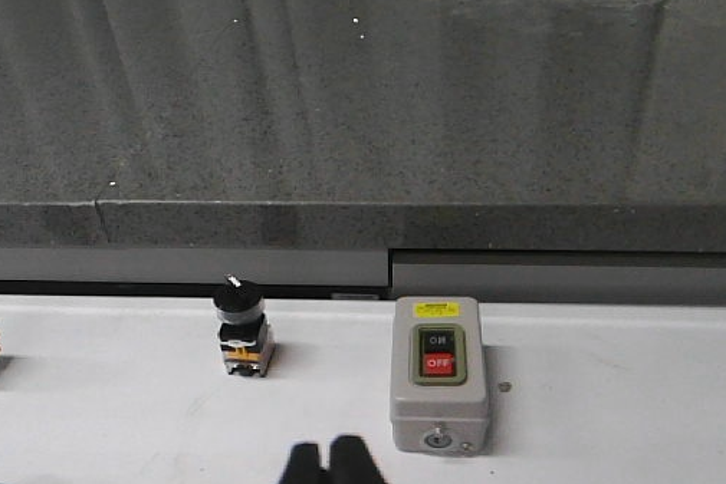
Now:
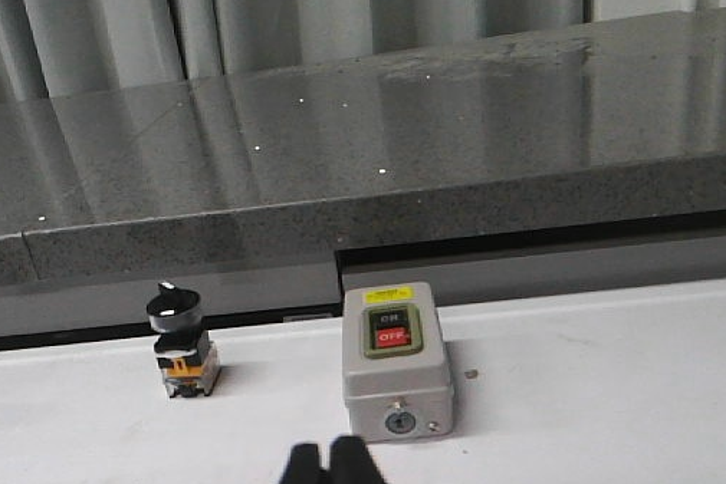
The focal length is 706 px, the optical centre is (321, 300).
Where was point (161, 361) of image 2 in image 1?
[224, 346]
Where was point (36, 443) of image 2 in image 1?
[110, 407]
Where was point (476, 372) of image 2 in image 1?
[509, 385]
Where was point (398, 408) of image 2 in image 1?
[438, 431]
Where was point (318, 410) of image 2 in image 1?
[362, 407]
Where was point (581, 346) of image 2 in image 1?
[609, 370]
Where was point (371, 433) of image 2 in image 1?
[411, 444]
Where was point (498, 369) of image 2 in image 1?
[530, 385]
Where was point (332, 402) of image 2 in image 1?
[376, 402]
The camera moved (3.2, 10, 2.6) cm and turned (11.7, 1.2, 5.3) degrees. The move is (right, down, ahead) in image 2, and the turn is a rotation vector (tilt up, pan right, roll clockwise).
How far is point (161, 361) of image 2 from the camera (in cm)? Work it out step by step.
Same point in image 1: (224, 346)
Lens distortion: small
Without the rotation = (224, 346) rotated by (-11.7, -1.2, -5.3) degrees = (217, 505)
Shift in y = 505 - 361 = 144 px
Pixels from centre = 505 - 300 = 205 px
Depth = (focal length · move down - pixels from centre · move ahead) / shift = (706 · 10 - 205 · 2.6) / 144 = (7060 - 533) / 144 = 6527 / 144 = 45.3 cm
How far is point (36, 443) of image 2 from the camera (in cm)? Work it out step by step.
Same point in image 1: (110, 407)
Lens distortion: small
Without the rotation = (110, 407) rotated by (-11.7, -1.2, -5.3) degrees = (100, 584)
Shift in y = 584 - 443 = 141 px
Pixels from centre = 584 - 300 = 284 px
Depth = (focal length · move down - pixels from centre · move ahead) / shift = (706 · 10 - 284 · 2.6) / 141 = (7060 - 738.4) / 141 = 6321.6 / 141 = 44.8 cm
